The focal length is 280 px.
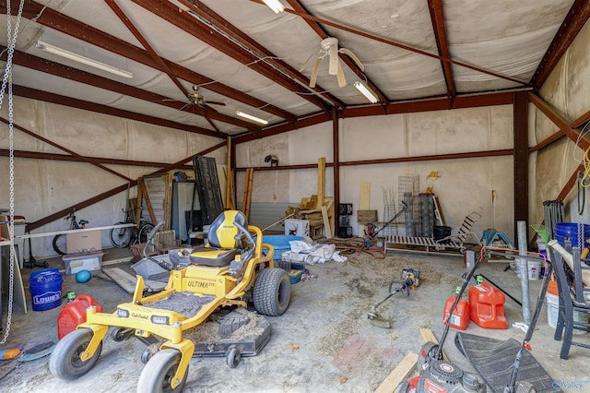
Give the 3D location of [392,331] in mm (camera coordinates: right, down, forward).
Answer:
(926, 1286, 2707)

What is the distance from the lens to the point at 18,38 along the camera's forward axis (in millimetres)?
4105

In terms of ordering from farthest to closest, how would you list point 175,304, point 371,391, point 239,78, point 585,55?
point 239,78 > point 585,55 > point 175,304 > point 371,391

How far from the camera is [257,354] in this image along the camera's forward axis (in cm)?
232

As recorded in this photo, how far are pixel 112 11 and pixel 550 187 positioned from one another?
7.23 m

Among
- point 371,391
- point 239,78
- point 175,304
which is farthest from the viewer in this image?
point 239,78

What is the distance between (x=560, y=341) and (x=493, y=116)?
552 cm

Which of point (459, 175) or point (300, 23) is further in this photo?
point (459, 175)

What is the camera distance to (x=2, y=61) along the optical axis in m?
4.59

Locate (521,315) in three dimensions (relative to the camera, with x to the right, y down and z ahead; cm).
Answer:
(240, 125, 301)

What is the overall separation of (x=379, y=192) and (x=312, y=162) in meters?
2.27

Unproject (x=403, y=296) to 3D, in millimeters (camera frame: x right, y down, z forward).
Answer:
(1350, 1247, 3545)

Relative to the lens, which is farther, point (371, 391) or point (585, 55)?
point (585, 55)

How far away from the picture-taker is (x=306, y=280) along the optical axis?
4270 millimetres

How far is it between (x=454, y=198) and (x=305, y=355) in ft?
20.0

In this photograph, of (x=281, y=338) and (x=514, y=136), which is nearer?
(x=281, y=338)

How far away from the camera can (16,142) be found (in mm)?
5785

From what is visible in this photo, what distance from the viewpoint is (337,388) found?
195 cm

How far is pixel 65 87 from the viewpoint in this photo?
5859mm

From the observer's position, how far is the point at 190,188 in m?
7.52

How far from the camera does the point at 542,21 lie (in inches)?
147

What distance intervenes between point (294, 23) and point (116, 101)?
5131 millimetres

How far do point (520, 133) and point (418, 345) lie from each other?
584cm
